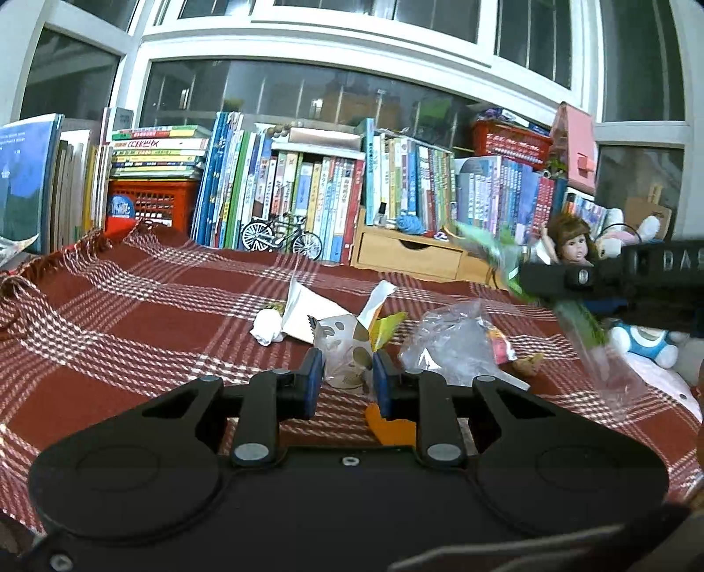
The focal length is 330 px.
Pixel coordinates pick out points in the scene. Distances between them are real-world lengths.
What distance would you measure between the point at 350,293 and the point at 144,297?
314mm

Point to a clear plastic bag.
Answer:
(453,348)

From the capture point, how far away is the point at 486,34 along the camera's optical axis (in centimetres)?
69.1

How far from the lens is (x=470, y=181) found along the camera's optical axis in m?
0.701

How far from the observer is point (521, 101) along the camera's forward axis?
30.96 inches

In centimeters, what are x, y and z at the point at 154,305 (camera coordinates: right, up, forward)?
(-23.9, -3.5, 35.0)

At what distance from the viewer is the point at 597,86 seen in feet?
2.334

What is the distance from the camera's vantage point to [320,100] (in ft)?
2.889

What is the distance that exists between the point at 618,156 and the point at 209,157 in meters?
1.146

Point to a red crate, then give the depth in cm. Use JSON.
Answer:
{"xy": [150, 203], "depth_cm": 61.3}

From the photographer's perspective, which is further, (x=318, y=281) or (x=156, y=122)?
(x=156, y=122)

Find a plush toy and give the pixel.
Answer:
(647, 343)

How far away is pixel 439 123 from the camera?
0.912 m

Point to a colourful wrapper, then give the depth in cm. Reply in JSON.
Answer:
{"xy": [502, 346], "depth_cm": 38.6}

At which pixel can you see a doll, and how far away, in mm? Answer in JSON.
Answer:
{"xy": [570, 242], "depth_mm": 613}

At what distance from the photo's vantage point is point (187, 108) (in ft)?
2.821

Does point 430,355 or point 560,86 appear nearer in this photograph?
point 430,355

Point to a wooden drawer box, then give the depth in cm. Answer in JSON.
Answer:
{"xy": [409, 255], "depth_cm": 72.0}

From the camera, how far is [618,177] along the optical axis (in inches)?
28.74

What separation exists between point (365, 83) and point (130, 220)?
0.744 metres

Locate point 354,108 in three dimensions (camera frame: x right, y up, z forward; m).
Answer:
(0.014, 0.506, 0.894)

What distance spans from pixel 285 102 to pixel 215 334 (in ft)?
2.645
